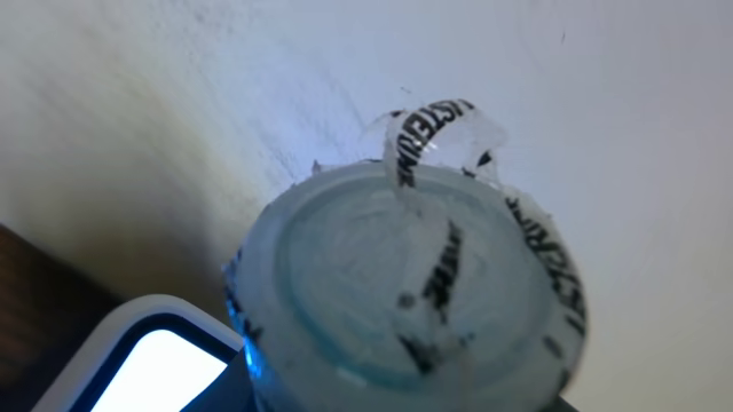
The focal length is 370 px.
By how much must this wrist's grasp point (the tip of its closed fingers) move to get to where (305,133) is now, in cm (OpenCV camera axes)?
(-2.5, -6.5, 6.5)

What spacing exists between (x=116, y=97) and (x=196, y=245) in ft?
0.260

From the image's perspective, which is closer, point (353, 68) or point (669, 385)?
point (353, 68)

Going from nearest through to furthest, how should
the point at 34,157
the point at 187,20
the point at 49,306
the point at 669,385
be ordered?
1. the point at 187,20
2. the point at 34,157
3. the point at 49,306
4. the point at 669,385

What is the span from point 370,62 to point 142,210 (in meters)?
0.130

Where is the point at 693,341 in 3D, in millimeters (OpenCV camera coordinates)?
(219, 91, 244)

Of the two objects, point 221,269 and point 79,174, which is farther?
point 221,269

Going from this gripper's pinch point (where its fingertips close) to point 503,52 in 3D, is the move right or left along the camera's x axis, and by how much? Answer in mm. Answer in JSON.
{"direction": "right", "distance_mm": 54}

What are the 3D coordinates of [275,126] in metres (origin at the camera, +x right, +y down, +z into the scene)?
(-0.037, -0.033, 0.157)

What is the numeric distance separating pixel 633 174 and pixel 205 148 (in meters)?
0.197

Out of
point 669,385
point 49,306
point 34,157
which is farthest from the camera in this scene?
point 669,385

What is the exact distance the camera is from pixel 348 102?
152 mm

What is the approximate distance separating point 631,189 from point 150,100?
0.220 meters

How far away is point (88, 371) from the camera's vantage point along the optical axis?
12.0 cm

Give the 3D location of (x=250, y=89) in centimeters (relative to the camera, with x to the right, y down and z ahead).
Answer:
(-4.5, -4.6, 14.9)

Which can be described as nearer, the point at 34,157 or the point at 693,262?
the point at 34,157

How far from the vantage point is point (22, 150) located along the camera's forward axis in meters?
0.162

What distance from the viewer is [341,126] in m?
0.158

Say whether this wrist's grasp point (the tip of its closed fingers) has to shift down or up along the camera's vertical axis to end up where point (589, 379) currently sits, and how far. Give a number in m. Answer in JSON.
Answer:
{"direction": "down", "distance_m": 0.092}

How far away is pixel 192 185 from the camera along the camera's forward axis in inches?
6.80

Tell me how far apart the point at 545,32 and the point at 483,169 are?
5.9 cm

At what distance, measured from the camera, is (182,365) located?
0.144 meters

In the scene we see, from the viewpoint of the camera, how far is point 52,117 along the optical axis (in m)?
0.153

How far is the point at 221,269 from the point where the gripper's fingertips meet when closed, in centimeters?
13.3

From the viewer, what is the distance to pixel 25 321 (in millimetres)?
179

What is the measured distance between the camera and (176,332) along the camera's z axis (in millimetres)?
147
